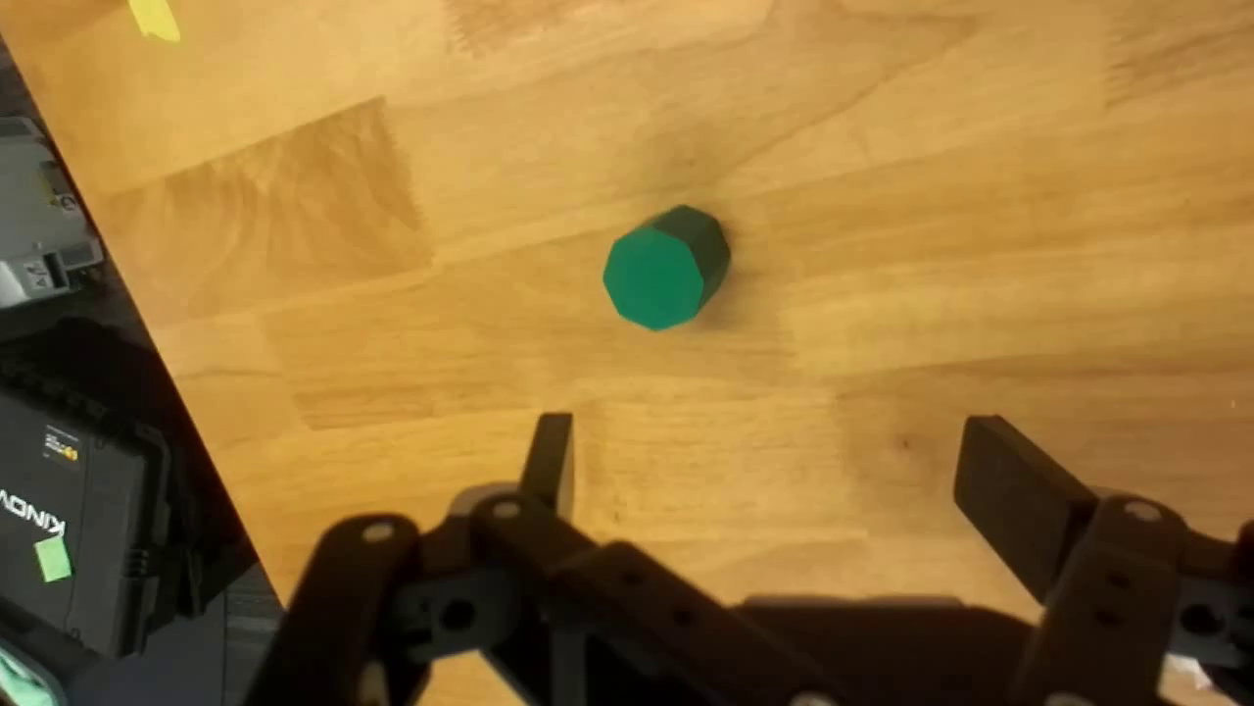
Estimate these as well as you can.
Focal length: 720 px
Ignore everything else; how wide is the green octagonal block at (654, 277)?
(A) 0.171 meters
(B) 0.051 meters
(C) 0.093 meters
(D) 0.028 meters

(B) 0.051 meters

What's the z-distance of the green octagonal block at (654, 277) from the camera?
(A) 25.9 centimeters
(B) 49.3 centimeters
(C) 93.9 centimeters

(A) 25.9 centimeters

